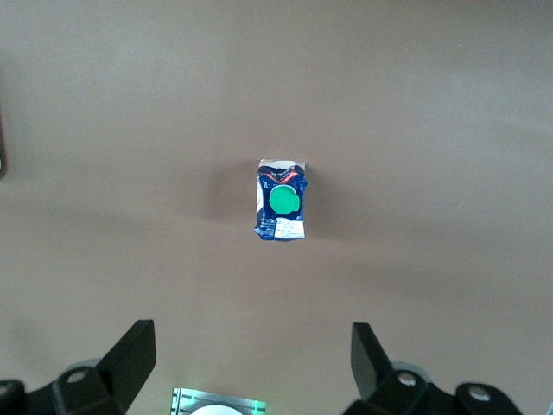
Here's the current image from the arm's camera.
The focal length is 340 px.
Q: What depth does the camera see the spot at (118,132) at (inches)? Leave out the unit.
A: 22.2
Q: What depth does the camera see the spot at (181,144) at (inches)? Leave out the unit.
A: 22.3
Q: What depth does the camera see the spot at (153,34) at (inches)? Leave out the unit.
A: 20.6
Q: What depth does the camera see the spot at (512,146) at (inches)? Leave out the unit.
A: 21.9
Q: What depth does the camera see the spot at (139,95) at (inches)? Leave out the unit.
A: 21.5
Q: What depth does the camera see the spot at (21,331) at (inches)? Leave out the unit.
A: 26.2
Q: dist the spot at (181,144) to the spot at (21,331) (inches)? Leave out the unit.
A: 20.1
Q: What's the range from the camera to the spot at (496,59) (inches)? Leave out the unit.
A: 20.6
